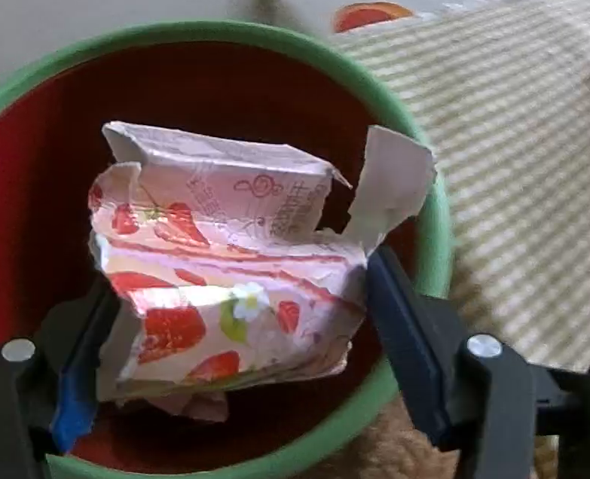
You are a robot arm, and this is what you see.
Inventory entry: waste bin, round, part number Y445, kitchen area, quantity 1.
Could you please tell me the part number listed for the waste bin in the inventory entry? The part number listed for the waste bin is Y445.
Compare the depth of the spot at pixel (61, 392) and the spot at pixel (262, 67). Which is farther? spot at pixel (262, 67)
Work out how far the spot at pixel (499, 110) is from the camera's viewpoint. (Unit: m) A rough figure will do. 0.26
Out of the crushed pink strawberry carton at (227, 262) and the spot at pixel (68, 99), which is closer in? crushed pink strawberry carton at (227, 262)
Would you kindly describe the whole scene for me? A dark two-fingered gripper holds a torn, crumpled carton decorated with red strawberries over a round container with a green rim and a dark red interior. A checked cloth lies to the right, and a pale surface is visible at the top. Part of a brown, textured surface shows near the bottom.
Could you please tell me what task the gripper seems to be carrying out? The gripper seems to be putting a crumpled carton into a round bin or picking it up from there.
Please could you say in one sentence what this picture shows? The picture shows a gripper holding a crushed, strawberry-patterned carton at the opening of a green-rimmed round container.
